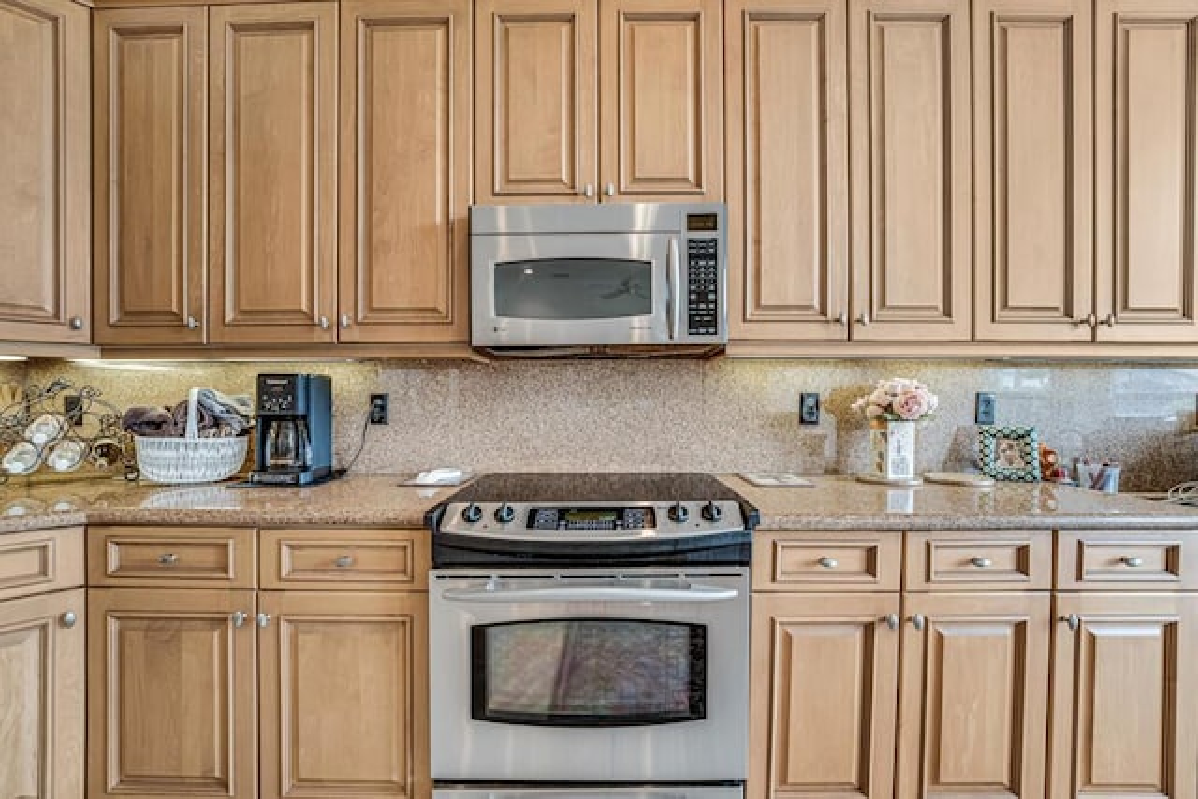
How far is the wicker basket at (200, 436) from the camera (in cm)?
183.9
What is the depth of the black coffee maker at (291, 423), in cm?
186.1
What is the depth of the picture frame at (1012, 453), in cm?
202.0
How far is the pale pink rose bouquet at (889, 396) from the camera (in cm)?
190.1
